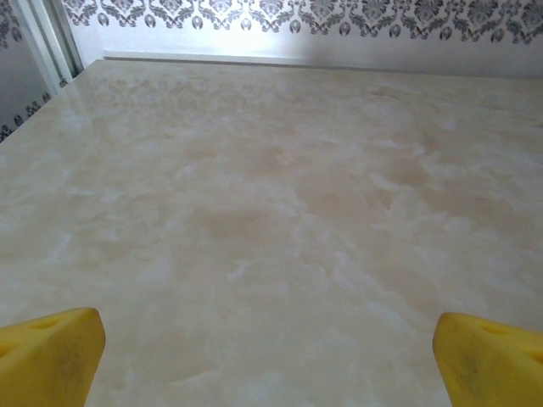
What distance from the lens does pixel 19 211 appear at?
23.5 cm

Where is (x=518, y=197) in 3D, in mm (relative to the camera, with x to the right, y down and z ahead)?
(193, -7, 252)

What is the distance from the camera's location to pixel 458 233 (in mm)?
225

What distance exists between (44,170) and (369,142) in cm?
27.7

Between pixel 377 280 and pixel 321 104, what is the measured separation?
215mm

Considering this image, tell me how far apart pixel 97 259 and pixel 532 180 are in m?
0.33

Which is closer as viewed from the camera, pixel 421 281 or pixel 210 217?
pixel 421 281

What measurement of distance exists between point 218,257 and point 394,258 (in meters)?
0.11

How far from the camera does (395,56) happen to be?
412mm

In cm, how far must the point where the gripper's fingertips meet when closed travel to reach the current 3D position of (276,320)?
9.0

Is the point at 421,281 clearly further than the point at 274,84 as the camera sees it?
No

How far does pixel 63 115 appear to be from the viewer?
1.086 ft

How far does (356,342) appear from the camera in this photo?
17.1cm

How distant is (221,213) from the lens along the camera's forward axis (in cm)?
23.7

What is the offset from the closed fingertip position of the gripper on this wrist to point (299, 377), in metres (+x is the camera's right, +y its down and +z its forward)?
(0.015, 0.048, 0.065)

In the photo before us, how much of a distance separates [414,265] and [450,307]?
3.1 centimetres

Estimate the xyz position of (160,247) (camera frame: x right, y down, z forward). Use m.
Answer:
(-0.068, 0.026, 0.214)

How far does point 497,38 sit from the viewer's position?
0.39 m

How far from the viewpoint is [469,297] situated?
0.19 metres

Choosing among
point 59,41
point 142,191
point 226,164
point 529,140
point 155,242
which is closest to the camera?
point 155,242

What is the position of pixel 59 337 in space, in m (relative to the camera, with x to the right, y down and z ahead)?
(-0.047, 0.030, 0.076)

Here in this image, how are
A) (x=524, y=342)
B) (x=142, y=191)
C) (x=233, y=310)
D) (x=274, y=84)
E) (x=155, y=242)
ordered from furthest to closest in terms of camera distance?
(x=274, y=84) > (x=142, y=191) > (x=155, y=242) > (x=233, y=310) > (x=524, y=342)

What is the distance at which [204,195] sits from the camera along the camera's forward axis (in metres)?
0.25

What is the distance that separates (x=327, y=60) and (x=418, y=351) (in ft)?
1.20

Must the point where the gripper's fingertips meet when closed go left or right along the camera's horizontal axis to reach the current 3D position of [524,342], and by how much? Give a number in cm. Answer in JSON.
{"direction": "right", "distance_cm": 5.5}

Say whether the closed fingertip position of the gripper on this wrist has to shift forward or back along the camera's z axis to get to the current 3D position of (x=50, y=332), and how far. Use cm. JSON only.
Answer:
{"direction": "back", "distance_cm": 1.9}

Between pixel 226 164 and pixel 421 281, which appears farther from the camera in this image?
pixel 226 164
